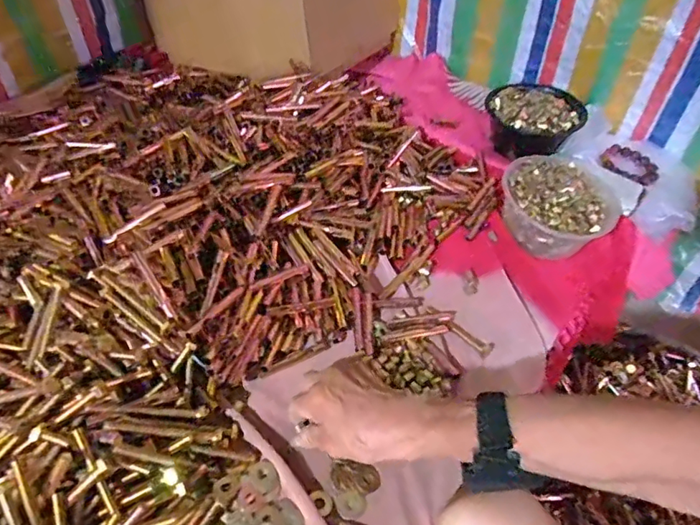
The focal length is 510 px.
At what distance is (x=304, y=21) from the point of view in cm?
110.8

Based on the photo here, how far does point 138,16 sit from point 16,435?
90.2 cm

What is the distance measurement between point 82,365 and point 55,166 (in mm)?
384

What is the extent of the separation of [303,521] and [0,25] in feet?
3.113

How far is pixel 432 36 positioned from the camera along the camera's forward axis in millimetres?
1013

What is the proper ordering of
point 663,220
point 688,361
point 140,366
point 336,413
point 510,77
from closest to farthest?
point 336,413, point 140,366, point 663,220, point 510,77, point 688,361

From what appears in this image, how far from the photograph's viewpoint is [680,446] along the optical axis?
34.4 cm

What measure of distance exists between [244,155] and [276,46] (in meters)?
0.524

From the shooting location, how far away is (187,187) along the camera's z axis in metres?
0.659

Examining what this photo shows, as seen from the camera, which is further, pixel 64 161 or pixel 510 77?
pixel 510 77

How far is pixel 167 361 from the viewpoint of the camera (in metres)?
0.527

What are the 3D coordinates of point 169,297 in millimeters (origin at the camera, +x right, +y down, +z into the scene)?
(-197, 38, 551)

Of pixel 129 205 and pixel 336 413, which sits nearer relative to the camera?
pixel 336 413

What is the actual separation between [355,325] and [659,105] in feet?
2.156

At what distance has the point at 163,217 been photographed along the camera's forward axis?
607 mm

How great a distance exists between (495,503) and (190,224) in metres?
0.440

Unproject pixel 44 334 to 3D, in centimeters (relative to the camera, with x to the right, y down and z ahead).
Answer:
(-31.8, 7.5, 52.6)

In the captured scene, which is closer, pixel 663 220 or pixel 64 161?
pixel 64 161

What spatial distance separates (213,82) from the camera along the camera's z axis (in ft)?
3.077

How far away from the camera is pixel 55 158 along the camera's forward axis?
0.753m

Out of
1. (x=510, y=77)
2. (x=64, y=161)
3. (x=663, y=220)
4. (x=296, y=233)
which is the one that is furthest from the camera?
(x=510, y=77)

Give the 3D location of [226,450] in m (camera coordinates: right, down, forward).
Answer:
(-0.121, 0.184, 0.495)

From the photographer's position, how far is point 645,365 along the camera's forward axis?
1012mm
